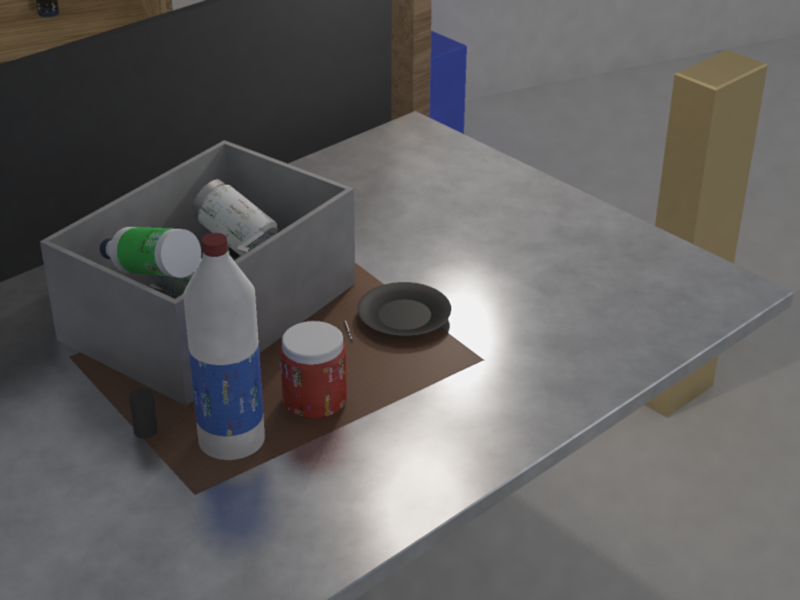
the jar located at 231,215 observed depth:
6.6 ft.
measured depth of the cylinder located at 143,413:
5.8 ft.
camera-to-bottle located at 153,251 distance:
5.9 ft.
